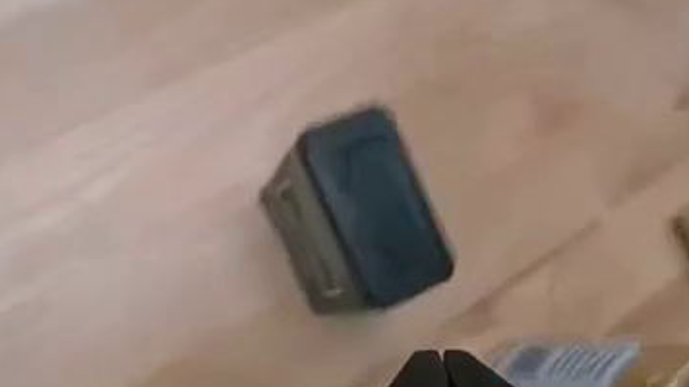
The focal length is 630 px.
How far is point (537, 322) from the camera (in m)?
0.29
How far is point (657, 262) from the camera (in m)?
0.31
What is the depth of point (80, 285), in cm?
23.1
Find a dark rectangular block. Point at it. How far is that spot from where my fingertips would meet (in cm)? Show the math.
Where the fingertips would meet: pixel (431, 382), depth: about 11.0 cm
Dark rectangular block: pixel (359, 215), depth: about 18.0 cm
Forward = object depth - fingertip depth = 18.0 - 11.0 = 7.0 cm
Right of the fingertips: about -1.4 cm
Down from the fingertips: about -3.5 cm
Straight-line distance = sqrt(forward^2 + right^2 + down^2) = sqrt(7.0^2 + (-1.4)^2 + (-3.5)^2) = 8.0 cm
